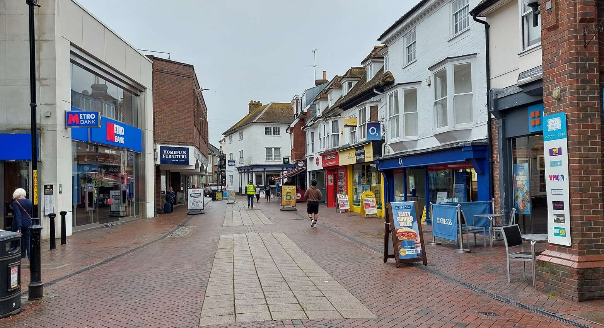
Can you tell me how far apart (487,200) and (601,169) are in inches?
282

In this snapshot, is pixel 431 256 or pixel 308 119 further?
pixel 308 119

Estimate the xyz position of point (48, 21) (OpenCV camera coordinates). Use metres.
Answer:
(-8.07, -4.54, 14.45)

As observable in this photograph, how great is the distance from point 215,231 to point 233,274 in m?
7.99

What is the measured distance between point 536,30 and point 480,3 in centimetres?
214

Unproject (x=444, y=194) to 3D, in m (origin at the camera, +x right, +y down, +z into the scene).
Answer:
(4.99, 1.08, 16.17)

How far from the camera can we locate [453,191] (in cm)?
1558

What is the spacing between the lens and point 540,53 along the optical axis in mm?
10774

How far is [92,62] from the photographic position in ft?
57.3

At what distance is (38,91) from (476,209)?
43.8 ft

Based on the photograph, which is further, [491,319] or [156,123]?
[156,123]

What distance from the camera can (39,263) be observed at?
6711 mm

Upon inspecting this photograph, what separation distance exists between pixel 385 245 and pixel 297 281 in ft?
7.78

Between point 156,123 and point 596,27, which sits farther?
point 156,123

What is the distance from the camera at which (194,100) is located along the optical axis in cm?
3118

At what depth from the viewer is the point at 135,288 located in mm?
7335

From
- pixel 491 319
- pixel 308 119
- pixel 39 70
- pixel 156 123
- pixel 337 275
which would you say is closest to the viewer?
pixel 491 319

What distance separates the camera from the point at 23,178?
1449 cm

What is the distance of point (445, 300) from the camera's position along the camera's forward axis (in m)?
6.34

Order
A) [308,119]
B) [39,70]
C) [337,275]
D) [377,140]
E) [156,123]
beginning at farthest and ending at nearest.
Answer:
[308,119] → [156,123] → [377,140] → [39,70] → [337,275]

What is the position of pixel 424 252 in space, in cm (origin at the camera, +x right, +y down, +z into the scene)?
(233, 170, 875)

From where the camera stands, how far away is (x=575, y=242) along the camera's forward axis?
6185 mm

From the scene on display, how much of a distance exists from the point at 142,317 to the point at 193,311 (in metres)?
0.63
